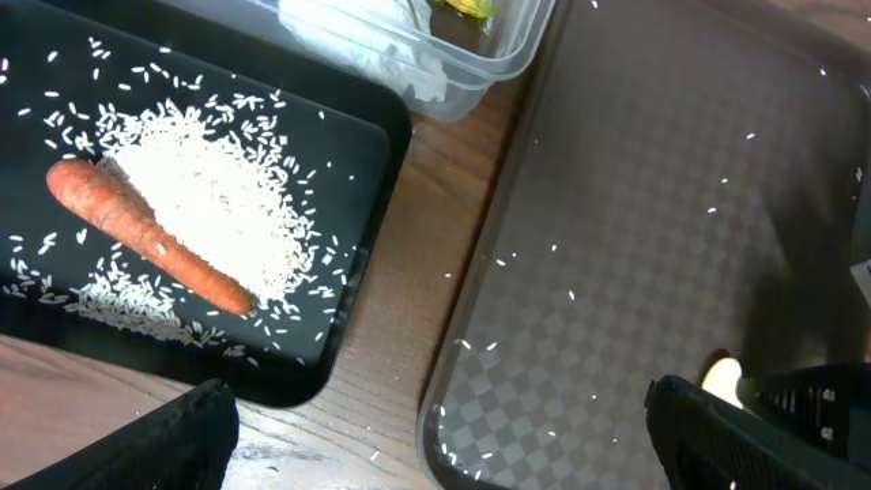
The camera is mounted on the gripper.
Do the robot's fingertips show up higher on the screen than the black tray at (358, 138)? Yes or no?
no
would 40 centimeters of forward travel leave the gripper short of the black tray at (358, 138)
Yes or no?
no
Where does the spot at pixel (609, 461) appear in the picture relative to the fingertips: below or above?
below
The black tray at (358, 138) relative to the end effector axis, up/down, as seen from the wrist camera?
up 0.9 centimeters
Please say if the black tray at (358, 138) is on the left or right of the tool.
left
